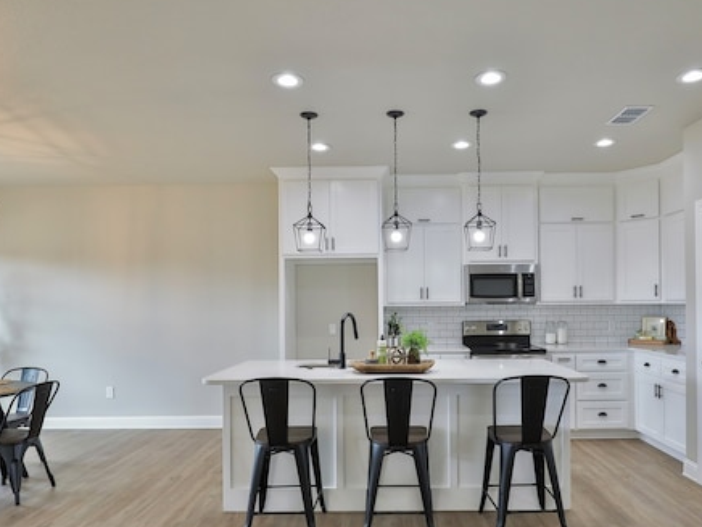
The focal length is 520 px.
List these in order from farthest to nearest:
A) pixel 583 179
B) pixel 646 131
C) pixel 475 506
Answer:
pixel 583 179 > pixel 646 131 > pixel 475 506

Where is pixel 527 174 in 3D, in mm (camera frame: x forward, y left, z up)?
(5593, -1923, 955)

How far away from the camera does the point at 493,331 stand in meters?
5.80

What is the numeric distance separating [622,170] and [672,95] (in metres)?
2.22

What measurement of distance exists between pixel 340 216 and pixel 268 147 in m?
1.08

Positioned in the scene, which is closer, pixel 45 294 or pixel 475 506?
pixel 475 506

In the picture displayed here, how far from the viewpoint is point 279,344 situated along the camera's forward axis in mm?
5830

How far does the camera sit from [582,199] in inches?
223

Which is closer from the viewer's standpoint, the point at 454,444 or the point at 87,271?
the point at 454,444

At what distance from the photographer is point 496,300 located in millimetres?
5602

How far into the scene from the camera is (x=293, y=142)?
460 cm

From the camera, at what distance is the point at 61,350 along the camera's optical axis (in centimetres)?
624

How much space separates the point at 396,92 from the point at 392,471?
250 centimetres

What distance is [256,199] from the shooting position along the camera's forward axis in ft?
20.3

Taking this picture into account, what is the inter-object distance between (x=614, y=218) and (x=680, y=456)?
256cm

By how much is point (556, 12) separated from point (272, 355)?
4.61 m

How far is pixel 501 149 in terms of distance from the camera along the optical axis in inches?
186

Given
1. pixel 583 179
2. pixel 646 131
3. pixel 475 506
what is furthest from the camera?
pixel 583 179

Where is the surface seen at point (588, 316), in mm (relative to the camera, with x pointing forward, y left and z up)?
(5771, -2732, -611)

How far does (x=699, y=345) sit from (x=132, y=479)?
4601 mm

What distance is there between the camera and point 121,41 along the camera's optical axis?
288cm

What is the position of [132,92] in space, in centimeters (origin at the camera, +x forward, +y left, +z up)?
(356, 140, 109)

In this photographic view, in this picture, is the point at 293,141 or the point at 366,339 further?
the point at 366,339
